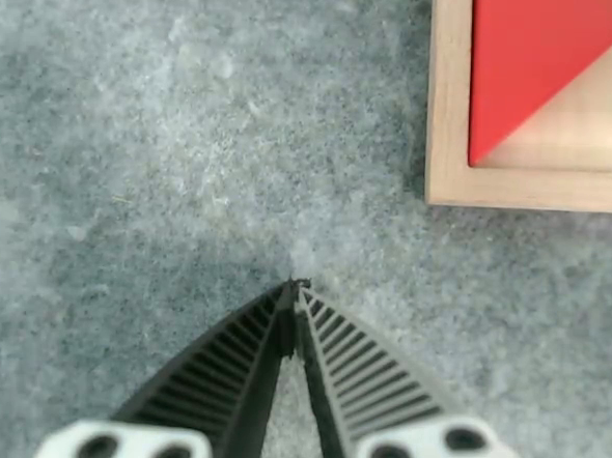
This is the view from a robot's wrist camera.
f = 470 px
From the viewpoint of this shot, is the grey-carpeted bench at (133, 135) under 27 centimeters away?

Yes.

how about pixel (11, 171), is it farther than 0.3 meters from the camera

No.

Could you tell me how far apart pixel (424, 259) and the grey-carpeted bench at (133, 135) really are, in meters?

0.095 meters.

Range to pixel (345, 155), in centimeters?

13.9 centimeters.

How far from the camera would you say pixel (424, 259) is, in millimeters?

134 millimeters.

